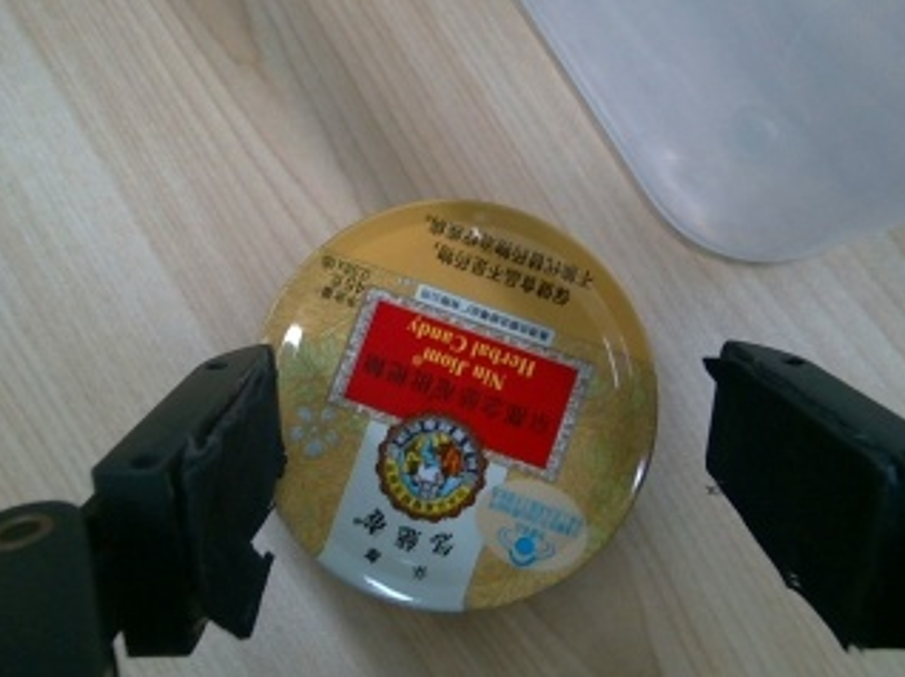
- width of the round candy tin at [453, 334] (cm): 6
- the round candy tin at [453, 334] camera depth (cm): 10
